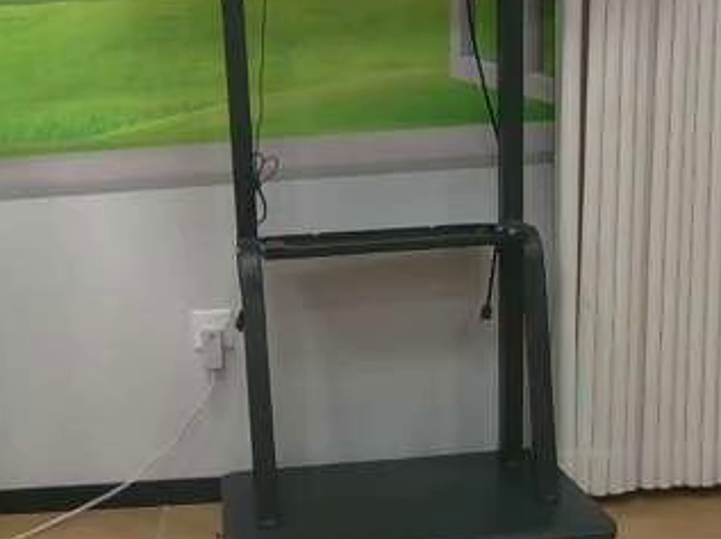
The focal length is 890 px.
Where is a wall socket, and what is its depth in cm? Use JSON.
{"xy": [210, 324], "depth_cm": 187.7}
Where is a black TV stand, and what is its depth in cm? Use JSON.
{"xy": [503, 503], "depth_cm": 166.3}
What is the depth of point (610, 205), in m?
1.684
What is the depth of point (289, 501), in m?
1.730
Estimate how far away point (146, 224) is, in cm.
182.7
